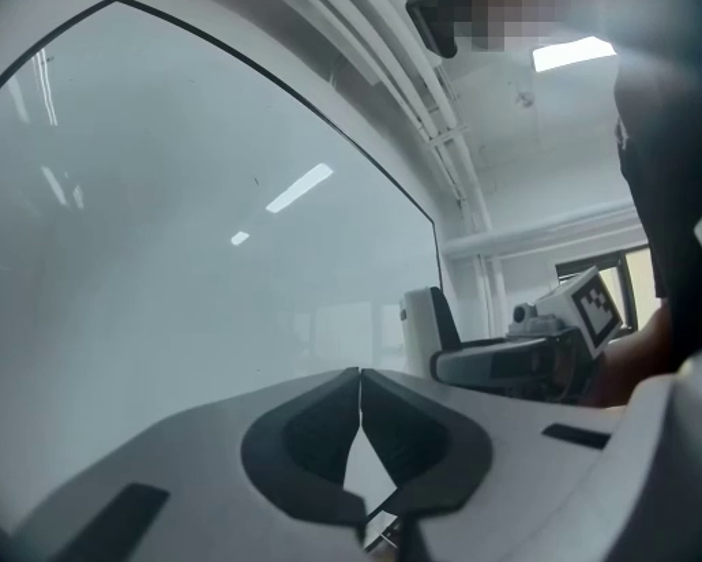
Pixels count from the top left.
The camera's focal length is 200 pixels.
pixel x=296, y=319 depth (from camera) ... 0.290 m.
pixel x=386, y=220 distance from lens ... 0.547 m.
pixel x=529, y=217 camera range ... 1.714 m.
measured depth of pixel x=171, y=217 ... 0.180 m.
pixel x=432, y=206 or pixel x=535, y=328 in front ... Pixel x=535, y=328.
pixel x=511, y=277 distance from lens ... 1.905 m.
